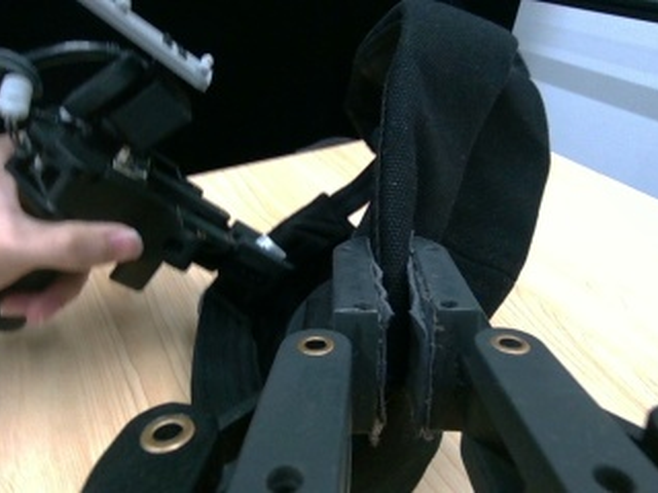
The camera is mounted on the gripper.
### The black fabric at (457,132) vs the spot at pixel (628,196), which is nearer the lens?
the black fabric at (457,132)

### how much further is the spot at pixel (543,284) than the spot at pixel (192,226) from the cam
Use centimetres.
10.4 cm

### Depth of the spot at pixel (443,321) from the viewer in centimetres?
7.6 cm

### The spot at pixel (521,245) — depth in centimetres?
15.0 cm

